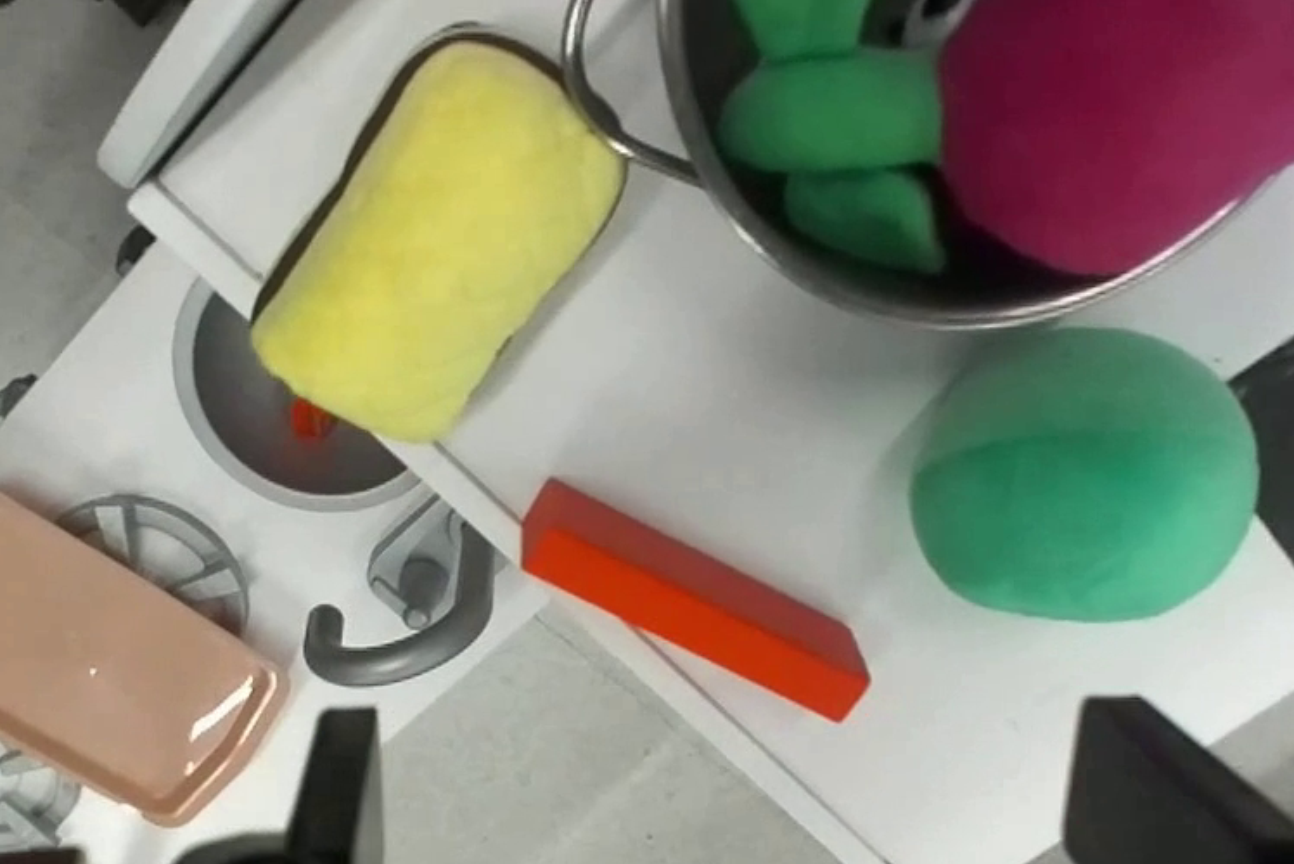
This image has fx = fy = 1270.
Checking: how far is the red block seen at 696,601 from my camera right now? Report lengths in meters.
Somewhere near 0.301 meters.
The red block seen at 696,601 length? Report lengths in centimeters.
Roughly 9.4 centimeters at its longest.
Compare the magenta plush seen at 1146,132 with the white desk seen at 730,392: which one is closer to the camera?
The magenta plush.
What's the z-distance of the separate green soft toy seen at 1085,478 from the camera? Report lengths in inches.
10.0 inches, roughly.
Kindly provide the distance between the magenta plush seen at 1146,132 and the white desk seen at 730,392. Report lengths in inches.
They're about 4.6 inches apart.
